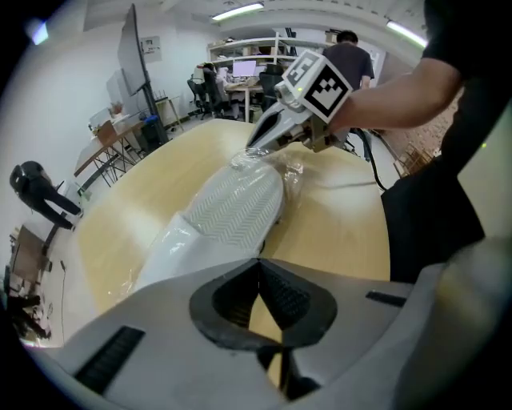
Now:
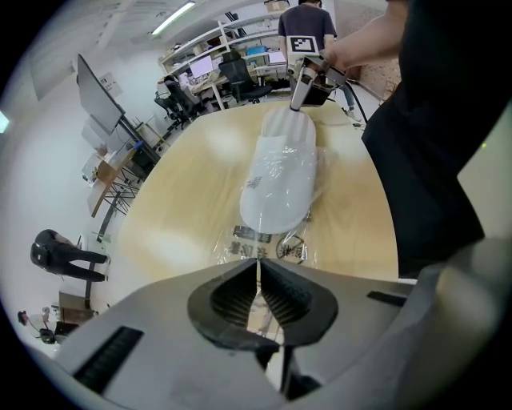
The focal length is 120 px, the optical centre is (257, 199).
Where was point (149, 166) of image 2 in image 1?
[155, 142]
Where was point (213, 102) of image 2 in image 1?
[240, 106]
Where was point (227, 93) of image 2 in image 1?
[257, 103]
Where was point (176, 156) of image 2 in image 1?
[166, 160]
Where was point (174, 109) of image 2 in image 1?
[202, 97]
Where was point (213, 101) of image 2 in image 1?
[241, 105]
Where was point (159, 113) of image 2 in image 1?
[187, 95]
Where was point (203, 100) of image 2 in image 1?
[232, 100]
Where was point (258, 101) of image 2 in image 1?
hidden
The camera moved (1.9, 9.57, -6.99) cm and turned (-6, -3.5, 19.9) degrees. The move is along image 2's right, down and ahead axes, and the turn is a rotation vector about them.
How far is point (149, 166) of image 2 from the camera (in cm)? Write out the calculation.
Match in image 1: (155, 142)
Lens distortion: too large to triangulate
Depth ≈ 177.6 cm
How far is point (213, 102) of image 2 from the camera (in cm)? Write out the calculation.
Match in image 1: (240, 106)
Lens distortion: too large to triangulate
Depth ≈ 239.3 cm
